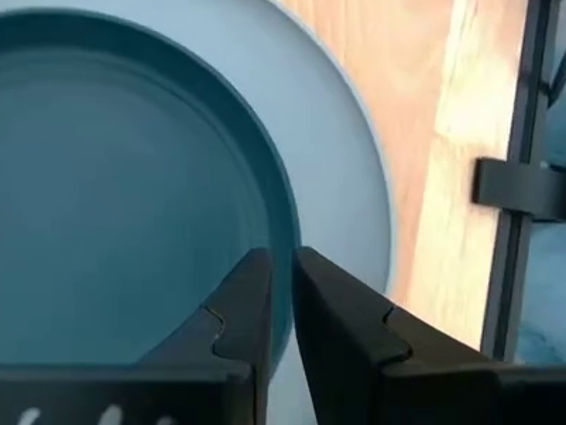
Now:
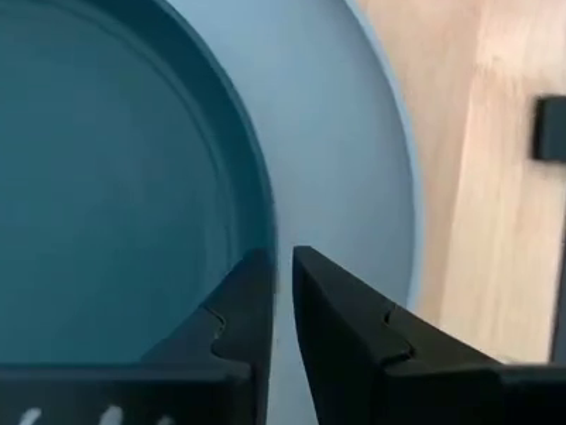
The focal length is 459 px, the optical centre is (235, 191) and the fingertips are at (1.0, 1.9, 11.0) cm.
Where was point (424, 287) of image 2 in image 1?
[395, 290]
